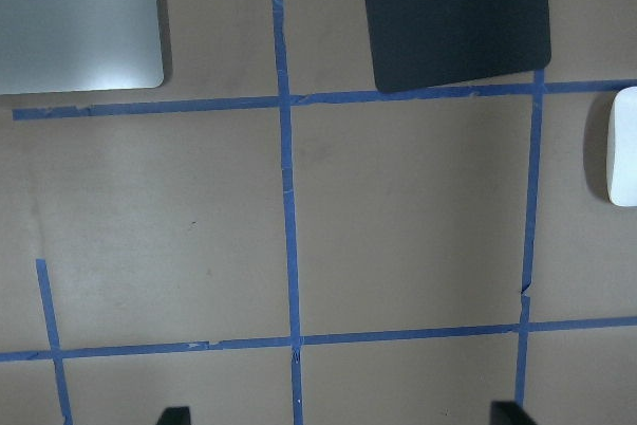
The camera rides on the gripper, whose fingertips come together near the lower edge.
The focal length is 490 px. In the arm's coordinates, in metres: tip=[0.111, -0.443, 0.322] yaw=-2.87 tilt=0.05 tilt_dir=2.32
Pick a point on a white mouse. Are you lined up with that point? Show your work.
White mouse: at (621, 145)
Spot straight below the gripper: (305, 243)
Offset right in the image: about 0.295 m
Offset up in the image: about 0.089 m
Image right, in the arm's axes = (cos(yaw), sin(yaw)) = (cos(-2.87), sin(-2.87)) = (-0.963, -0.268)
Image up, in the arm's axes = (-sin(yaw), cos(yaw)) = (0.268, -0.963)
Move = offset right * image right + offset up * image up = 0.295 * (-0.963, -0.268) + 0.089 * (0.268, -0.963) = (-0.260, -0.165) m
Target = tip + move = (0.111, -0.443) + (-0.260, -0.165) = (-0.149, -0.608) m
Distance to move = sqrt((-0.260)^2 + (-0.165)^2) = 0.308 m
Lined up (within 0.02 m)? 0.308 >= 0.02, so no
